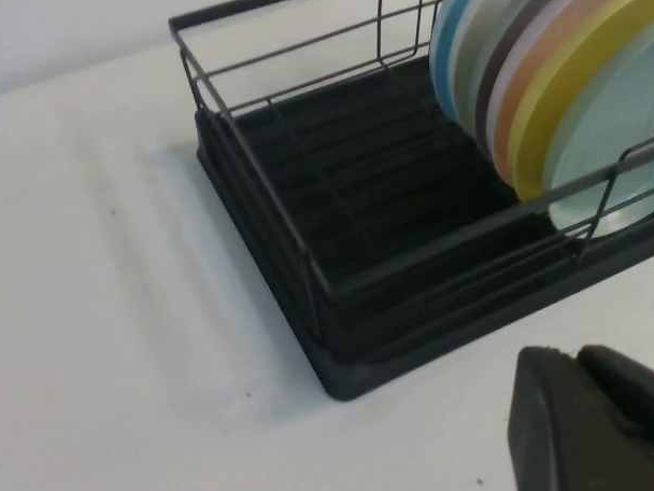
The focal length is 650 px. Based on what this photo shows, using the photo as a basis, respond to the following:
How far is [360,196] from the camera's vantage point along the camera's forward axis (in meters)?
0.559

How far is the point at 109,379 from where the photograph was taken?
0.486m

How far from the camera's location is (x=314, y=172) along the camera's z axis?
0.582 m

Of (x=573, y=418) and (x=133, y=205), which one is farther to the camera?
(x=133, y=205)

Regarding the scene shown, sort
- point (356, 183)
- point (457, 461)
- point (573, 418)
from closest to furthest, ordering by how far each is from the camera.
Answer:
point (573, 418)
point (457, 461)
point (356, 183)

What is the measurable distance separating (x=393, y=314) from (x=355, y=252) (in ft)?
0.251

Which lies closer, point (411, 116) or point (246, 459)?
point (246, 459)

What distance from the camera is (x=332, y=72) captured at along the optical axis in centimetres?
67.5

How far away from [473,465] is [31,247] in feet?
1.350

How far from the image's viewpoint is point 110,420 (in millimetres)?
465

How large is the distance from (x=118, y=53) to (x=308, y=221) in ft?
1.123

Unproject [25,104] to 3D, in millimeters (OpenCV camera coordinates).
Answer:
(-326, -152, 707)

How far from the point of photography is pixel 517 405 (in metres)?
0.112

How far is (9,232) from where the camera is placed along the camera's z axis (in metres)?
0.589

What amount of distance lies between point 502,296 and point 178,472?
0.260 metres

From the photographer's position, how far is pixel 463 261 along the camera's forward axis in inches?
19.65

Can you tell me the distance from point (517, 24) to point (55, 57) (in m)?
0.504

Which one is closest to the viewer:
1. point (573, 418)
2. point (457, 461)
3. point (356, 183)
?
point (573, 418)

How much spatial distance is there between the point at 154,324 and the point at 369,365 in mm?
179

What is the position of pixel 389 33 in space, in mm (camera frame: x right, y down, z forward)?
(67, -225, 704)

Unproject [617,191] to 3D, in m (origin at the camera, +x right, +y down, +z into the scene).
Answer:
(0.200, -0.037, 0.457)

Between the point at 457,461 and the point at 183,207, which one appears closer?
the point at 457,461

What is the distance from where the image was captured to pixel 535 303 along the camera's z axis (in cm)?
48.2
